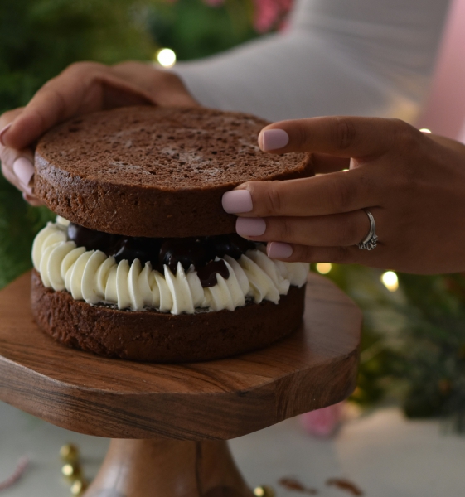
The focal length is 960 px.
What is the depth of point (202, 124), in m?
0.61
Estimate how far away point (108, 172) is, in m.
0.52
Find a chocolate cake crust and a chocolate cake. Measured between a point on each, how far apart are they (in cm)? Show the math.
Chocolate cake crust: pixel (156, 168), depth ≈ 52.6 cm
Chocolate cake: pixel (158, 236), depth ≈ 50.3 cm
Offset in the image plane ≈ 3.8 cm
Depth offset = 52.6 - 50.3 = 2.3 cm
Straight-line distance = √(offset in the image plane² + depth offset²) = √(3.8² + 2.3²) = 4.4 cm
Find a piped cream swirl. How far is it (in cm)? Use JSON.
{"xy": [152, 283], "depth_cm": 52.4}
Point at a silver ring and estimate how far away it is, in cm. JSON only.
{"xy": [370, 234], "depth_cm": 50.5}
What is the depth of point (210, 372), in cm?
51.6
